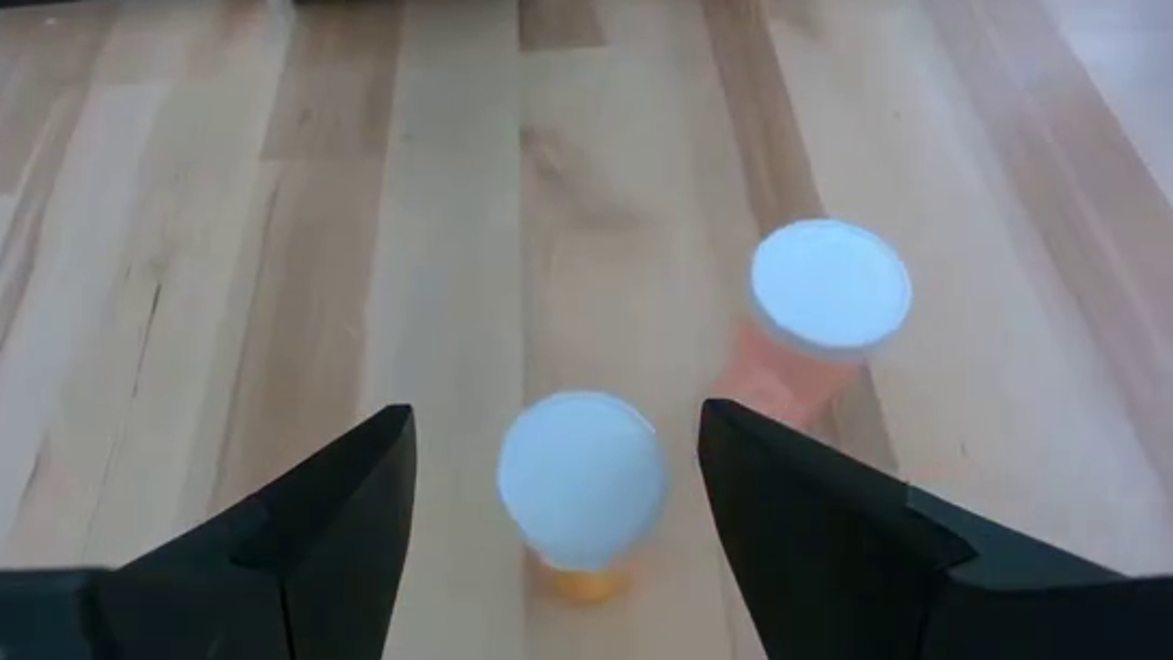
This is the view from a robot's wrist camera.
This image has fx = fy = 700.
Q1. Would the white cap near x=581, y=466 be too wide for fingers opened to 1 cm?
A) No
B) Yes
A1. B)

Q2. Tell me whether the bottle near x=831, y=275 needs to go down or up in the image to reach the white cap near x=581, y=466.
A) down
B) up
A2. A)

Q3. Imagine someone sliding the bottle over to the white cap near x=581, y=466. Right or left, in the image?
A) left
B) right
A3. A)

